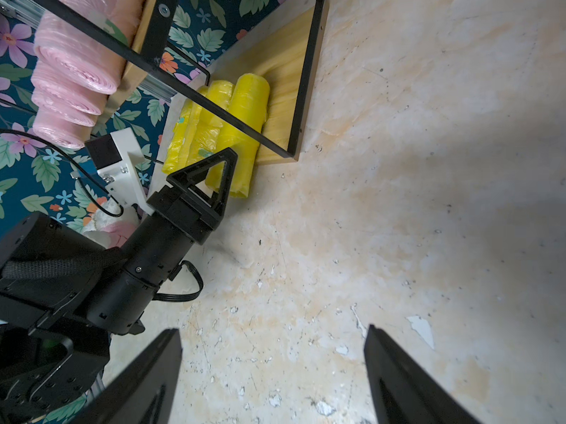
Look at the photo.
Relative move from jaws to the shelved yellow roll at <248, 100> in cm? Tell me briefly.
About 2.4 centimetres left, 6.6 centimetres up and 25.6 centimetres forward.
how much left or right till im lined up with the pink roll at <86, 100>
In cm, please. Tell me briefly.
Probably 16.5 centimetres left.
With 10 centimetres more along my pointing direction, would I still be short of the pink roll at <86, 100>?
yep
